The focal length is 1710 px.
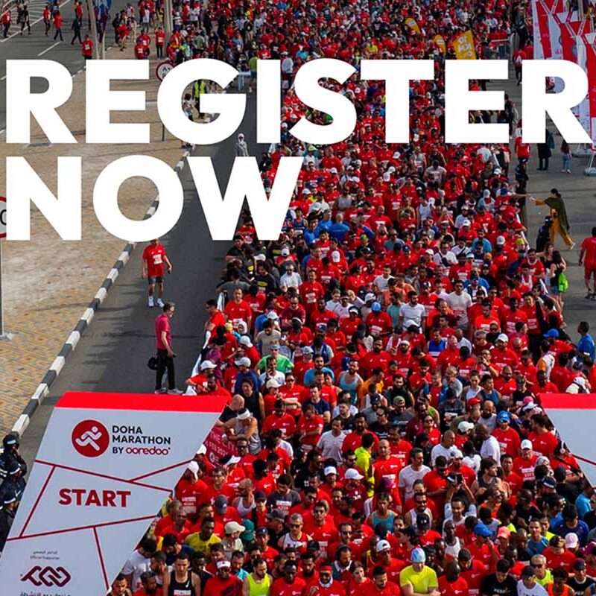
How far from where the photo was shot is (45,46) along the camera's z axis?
2344 inches

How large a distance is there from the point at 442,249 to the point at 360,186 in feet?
17.1

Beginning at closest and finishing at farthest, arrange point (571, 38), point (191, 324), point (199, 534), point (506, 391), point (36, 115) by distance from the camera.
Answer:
1. point (199, 534)
2. point (506, 391)
3. point (191, 324)
4. point (571, 38)
5. point (36, 115)

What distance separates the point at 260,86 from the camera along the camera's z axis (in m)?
48.2

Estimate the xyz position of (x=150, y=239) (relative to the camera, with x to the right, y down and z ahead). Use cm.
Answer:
(-296, -117, 3419)

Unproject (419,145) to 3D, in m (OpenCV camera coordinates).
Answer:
(2.51, -3.15, 35.38)

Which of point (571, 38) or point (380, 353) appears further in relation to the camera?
point (571, 38)

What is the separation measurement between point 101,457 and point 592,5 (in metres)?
34.2

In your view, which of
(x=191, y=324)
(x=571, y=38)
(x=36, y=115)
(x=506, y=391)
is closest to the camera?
(x=506, y=391)

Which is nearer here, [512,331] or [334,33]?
[512,331]

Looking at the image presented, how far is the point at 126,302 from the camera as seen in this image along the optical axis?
2995cm

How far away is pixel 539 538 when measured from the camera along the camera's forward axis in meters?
16.9

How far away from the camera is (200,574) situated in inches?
655

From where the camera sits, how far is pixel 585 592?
1582 cm

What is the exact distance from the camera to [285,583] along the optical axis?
1645 cm

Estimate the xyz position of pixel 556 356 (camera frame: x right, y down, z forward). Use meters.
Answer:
(3.43, 0.77, 22.62)

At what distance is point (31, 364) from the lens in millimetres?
26750

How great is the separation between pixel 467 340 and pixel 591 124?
12.8 m

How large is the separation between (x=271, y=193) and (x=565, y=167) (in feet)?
33.9

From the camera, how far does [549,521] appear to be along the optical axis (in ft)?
57.5

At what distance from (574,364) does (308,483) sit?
18.2 feet

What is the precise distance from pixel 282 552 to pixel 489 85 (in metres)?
36.0
